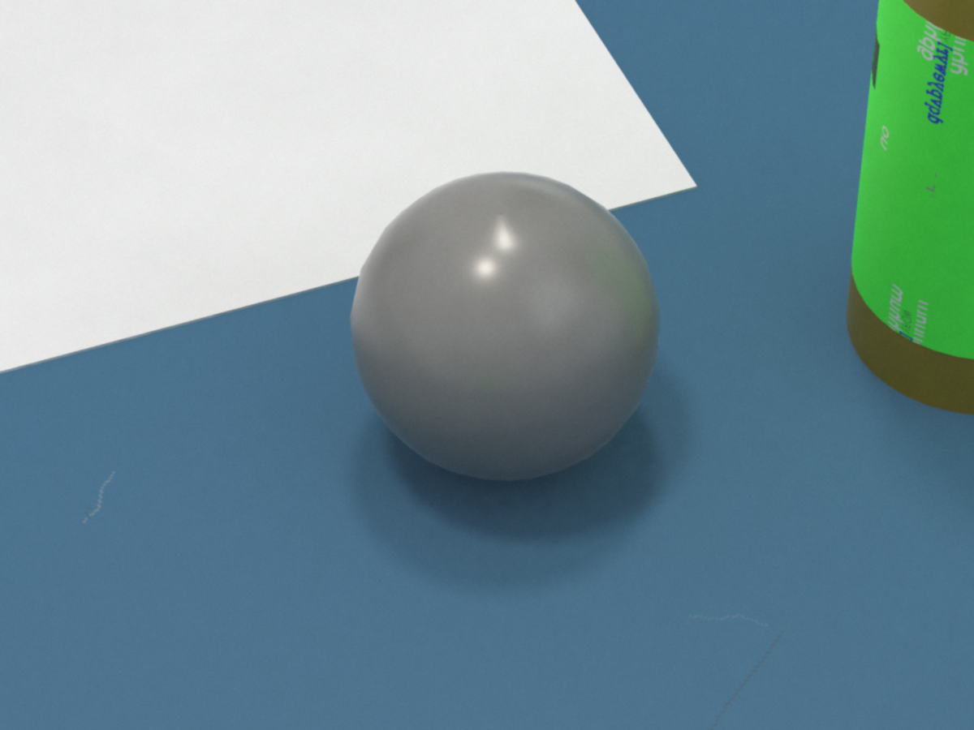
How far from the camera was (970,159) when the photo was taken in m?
0.381

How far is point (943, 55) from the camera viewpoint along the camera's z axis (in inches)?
14.58

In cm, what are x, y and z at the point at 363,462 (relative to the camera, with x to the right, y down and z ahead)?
(-2.4, 1.9, 42.1)

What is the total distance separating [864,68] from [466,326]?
16.4 cm

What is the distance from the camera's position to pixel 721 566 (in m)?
0.399

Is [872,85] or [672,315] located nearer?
[872,85]

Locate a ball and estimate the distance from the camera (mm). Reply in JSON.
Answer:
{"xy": [505, 326], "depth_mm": 376}

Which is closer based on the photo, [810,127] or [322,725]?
[322,725]

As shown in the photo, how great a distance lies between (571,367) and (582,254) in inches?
0.79

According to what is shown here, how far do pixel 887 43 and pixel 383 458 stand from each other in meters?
0.122

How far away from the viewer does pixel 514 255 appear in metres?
0.379

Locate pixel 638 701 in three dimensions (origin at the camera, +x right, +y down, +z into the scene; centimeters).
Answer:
(2.6, 5.8, 37.9)

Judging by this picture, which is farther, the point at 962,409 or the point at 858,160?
the point at 858,160

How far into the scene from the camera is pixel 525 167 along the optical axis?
47.9 cm

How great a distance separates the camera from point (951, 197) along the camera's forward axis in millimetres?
388

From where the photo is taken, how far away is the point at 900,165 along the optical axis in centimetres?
39.4

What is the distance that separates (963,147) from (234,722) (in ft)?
0.525

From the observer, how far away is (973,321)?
1.332 ft
